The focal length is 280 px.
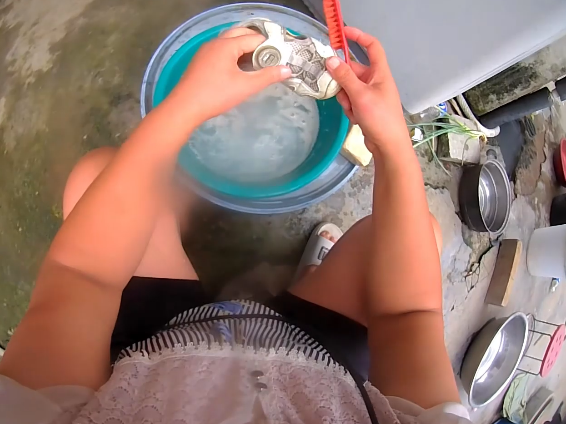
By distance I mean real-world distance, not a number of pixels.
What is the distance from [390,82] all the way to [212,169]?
0.350 meters

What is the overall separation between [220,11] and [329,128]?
1.405ft

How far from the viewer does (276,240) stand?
0.800 meters

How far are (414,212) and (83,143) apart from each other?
86.6 cm

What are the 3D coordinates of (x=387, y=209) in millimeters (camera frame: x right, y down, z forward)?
(125, -2, 317)

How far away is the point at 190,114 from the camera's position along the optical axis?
25.3cm

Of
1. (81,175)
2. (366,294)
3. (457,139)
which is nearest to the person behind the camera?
(81,175)

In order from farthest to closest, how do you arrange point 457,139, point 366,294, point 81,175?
1. point 457,139
2. point 366,294
3. point 81,175

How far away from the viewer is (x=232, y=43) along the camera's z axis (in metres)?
0.247

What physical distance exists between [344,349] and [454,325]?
0.965m

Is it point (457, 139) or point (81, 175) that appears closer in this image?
point (81, 175)

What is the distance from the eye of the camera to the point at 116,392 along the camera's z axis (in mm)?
147

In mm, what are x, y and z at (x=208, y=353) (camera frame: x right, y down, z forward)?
(-65, 137, 236)

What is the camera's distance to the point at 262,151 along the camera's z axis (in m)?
0.528

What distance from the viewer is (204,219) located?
0.751 m

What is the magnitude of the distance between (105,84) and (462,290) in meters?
1.589

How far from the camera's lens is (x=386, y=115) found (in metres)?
0.283

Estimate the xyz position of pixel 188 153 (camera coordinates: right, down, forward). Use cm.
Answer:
(-17.9, -11.1, 50.4)

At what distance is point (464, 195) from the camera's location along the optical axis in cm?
96.1

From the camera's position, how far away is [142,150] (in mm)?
240

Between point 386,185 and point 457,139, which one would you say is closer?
point 386,185

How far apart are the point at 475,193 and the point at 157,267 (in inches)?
41.04
